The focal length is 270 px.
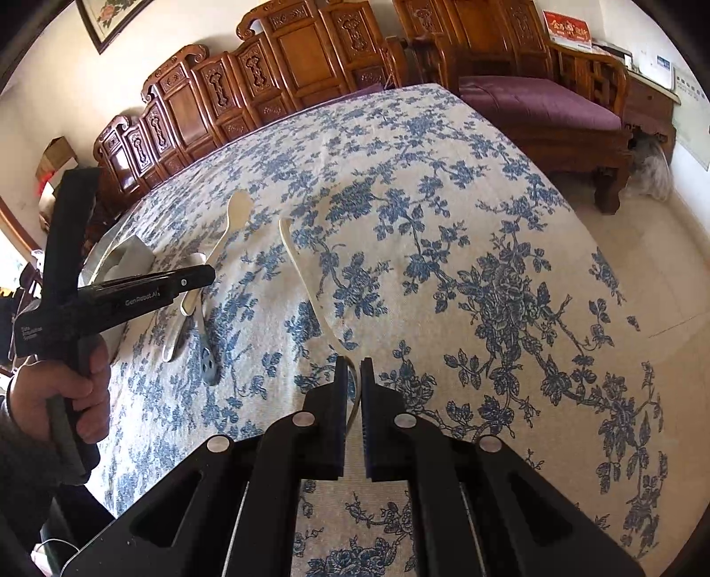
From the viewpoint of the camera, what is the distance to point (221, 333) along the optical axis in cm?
21.3

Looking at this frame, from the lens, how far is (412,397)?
0.141 metres

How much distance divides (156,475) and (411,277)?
0.267 meters

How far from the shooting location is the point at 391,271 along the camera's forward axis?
0.194 metres

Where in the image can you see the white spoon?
[238, 209]

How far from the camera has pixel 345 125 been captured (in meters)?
0.406

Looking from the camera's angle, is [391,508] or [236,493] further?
[391,508]

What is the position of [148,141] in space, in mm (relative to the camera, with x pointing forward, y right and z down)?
(1097, -1248, -965)

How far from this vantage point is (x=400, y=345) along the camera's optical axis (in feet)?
0.528

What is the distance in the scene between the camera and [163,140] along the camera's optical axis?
1106 mm

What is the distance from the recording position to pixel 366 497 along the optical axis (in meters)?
0.116

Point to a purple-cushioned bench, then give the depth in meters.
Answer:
(542,107), 0.481 meters

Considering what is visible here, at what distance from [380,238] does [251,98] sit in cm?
130.1

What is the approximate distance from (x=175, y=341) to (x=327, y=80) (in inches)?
48.63

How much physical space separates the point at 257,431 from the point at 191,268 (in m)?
0.139

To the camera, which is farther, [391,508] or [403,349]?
[403,349]

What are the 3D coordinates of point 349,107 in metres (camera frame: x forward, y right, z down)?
(0.478, -0.009, -0.410)

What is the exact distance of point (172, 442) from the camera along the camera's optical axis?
0.541 ft

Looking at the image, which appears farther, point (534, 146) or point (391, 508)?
point (534, 146)
